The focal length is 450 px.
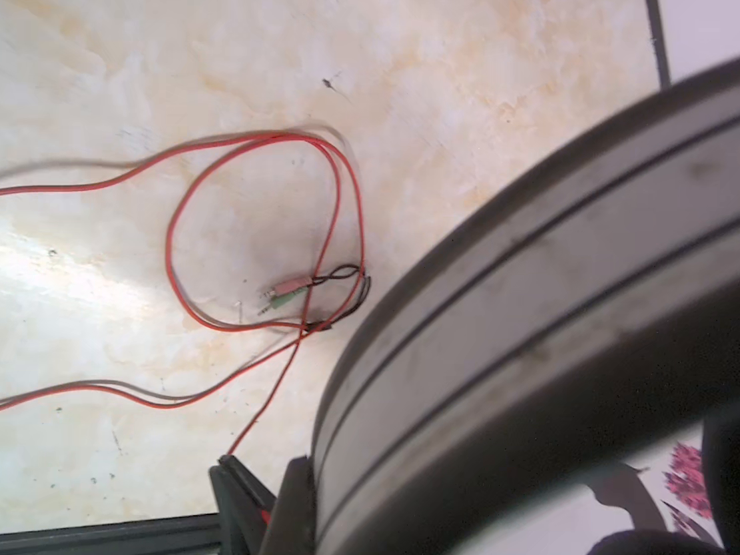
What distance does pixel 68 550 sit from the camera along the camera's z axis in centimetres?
39.7

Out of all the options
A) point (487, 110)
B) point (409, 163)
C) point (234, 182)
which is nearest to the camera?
point (234, 182)

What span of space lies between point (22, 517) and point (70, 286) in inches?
8.06

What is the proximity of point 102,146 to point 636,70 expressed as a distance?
604mm

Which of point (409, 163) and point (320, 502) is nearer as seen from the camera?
point (320, 502)

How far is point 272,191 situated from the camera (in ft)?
1.075

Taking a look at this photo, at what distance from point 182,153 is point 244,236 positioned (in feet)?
0.269

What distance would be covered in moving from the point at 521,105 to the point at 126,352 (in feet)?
1.386

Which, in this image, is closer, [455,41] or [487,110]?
[455,41]

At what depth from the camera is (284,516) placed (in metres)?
0.081

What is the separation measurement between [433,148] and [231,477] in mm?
301

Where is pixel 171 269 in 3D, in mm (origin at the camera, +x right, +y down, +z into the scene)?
(-143, -7, 308)

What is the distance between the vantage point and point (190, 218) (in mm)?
296

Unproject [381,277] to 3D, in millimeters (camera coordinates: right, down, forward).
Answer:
(9, -3, 468)

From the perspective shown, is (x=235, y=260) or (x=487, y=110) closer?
(x=235, y=260)

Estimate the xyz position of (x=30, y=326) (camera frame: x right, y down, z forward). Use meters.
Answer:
(-0.217, 0.029, 0.268)

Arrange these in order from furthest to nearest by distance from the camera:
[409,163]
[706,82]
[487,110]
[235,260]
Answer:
[487,110], [409,163], [235,260], [706,82]

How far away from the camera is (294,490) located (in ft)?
0.282

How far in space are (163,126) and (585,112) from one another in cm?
48.7

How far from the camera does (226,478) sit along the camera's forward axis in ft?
0.818

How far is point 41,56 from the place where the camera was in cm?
19.7

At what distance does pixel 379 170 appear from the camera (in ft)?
1.266

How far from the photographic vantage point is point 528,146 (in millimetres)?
509
